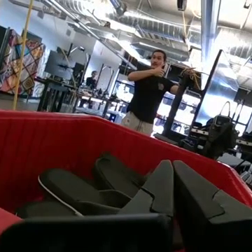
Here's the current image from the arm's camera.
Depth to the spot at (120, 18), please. Maybe 4.72 m.
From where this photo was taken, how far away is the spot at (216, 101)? 1.27 m or so.
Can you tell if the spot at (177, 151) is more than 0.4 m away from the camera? Yes
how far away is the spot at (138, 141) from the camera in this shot Looks like 0.65 m.
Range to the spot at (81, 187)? Its depth is about 0.41 m.
